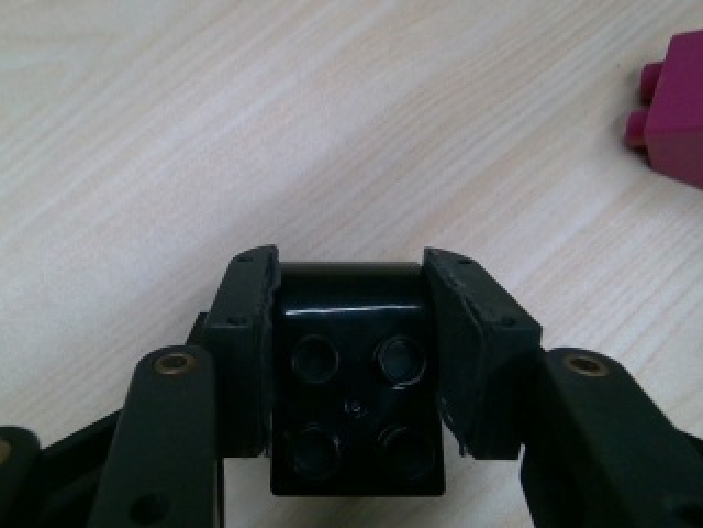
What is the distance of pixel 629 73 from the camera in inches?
5.64

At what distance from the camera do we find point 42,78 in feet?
0.423

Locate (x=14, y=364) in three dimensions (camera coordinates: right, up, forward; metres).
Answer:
(-0.082, -0.024, 0.108)

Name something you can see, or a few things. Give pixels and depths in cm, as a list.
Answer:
- black block (354, 381): 8.7 cm

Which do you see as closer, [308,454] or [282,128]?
[308,454]

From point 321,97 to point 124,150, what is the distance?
0.185 ft

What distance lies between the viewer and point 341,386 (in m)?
0.087

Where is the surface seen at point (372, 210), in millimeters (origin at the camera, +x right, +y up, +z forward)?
(5, 14, 126)

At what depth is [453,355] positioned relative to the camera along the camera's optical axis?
8.4 centimetres

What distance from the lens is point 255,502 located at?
0.332 feet

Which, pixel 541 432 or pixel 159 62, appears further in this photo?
pixel 159 62

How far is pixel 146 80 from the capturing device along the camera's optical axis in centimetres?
13.1

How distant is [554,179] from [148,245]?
10.9 cm

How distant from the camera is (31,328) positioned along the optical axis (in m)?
0.111

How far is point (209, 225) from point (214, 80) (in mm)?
44

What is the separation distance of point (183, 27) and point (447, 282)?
11.1 centimetres

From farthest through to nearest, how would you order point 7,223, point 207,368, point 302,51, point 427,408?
1. point 302,51
2. point 7,223
3. point 427,408
4. point 207,368

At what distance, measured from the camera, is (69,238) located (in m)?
0.117
